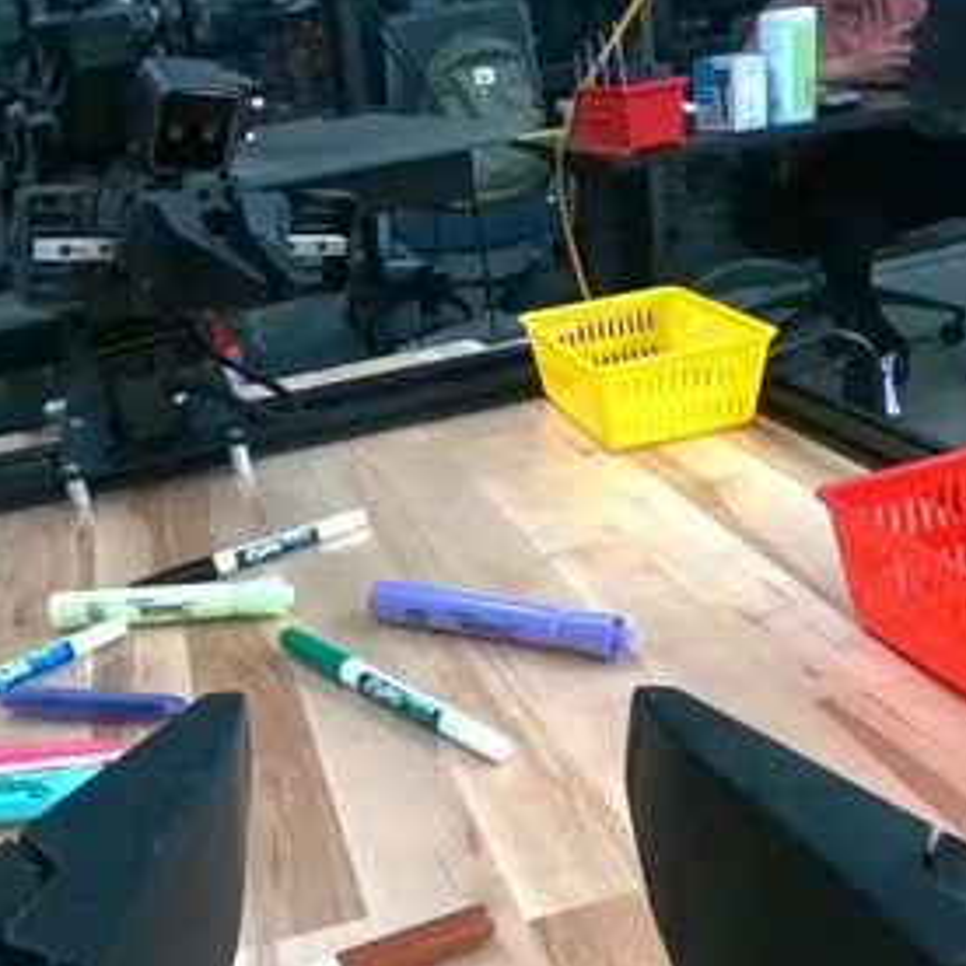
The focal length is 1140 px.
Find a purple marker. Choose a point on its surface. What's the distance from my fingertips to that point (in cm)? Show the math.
Where the fingertips would meet: at (448, 733), depth: about 10.9 cm
Purple marker: at (428, 607), depth: about 50.5 cm
Forward = object depth - fingertip depth = 50.5 - 10.9 = 39.6 cm
Right of the fingertips: about 3.0 cm
Down from the fingertips: about 1.1 cm
Straight-line distance = sqrt(forward^2 + right^2 + down^2) = sqrt(39.6^2 + 3.0^2 + 1.1^2) = 39.7 cm
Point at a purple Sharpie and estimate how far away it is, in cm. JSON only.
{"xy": [47, 701], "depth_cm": 49.3}
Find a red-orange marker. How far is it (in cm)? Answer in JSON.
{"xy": [418, 946], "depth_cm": 33.0}
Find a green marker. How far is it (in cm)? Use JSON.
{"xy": [316, 656], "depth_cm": 49.1}
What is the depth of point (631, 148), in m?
2.27
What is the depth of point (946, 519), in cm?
45.4
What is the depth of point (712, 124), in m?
2.35
